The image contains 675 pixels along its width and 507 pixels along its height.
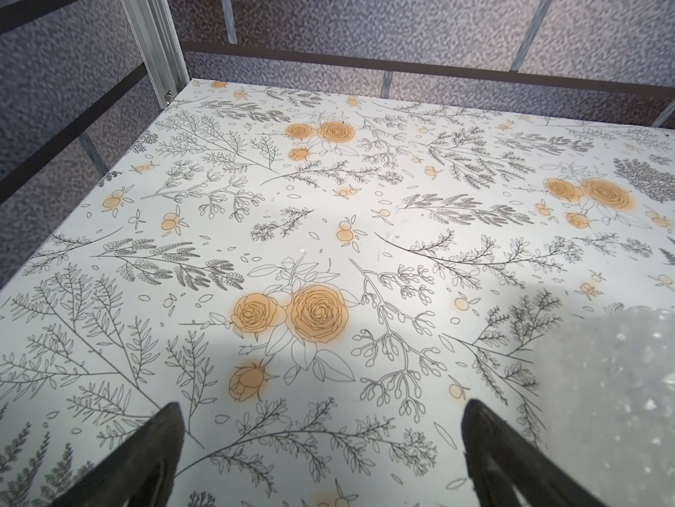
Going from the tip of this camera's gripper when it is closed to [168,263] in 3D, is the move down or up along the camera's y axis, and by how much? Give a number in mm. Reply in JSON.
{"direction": "up", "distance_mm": 43}

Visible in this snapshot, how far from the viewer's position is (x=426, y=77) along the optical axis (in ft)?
1.22

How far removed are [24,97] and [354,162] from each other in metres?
0.28

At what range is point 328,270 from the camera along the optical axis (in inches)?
8.03

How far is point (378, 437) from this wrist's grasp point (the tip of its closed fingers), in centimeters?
7.0

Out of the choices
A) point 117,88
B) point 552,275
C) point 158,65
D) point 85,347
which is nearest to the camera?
point 85,347

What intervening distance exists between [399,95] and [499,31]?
0.12 metres

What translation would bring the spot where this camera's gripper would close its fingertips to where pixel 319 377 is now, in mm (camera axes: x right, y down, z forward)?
(-4, 16, 66)

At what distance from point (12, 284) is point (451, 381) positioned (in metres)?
0.29

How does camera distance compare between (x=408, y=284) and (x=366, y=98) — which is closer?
(x=408, y=284)

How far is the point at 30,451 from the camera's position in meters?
0.13

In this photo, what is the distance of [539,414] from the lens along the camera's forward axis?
16.2cm

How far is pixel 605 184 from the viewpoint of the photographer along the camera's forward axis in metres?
0.29

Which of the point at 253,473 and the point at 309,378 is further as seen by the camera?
the point at 309,378

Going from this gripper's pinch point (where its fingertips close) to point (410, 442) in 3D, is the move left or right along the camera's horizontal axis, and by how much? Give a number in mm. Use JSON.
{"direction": "right", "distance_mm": 43}

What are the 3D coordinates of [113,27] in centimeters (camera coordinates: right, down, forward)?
(-24.7, -23.2, 29.5)

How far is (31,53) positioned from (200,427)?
311mm

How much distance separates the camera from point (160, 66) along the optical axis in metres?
0.36

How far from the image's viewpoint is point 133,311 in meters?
0.17

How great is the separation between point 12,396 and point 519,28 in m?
0.52

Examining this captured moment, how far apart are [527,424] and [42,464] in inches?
9.55

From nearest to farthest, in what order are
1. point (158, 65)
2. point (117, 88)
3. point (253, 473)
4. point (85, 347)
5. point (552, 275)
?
point (253, 473), point (85, 347), point (552, 275), point (117, 88), point (158, 65)

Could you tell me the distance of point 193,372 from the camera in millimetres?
156

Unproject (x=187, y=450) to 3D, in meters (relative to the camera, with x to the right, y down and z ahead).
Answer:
(-0.074, 0.090, 0.135)

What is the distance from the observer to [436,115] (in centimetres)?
34.5

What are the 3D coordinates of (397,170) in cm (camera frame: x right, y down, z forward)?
(5.7, -7.4, 27.7)

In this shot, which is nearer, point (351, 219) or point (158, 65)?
point (351, 219)
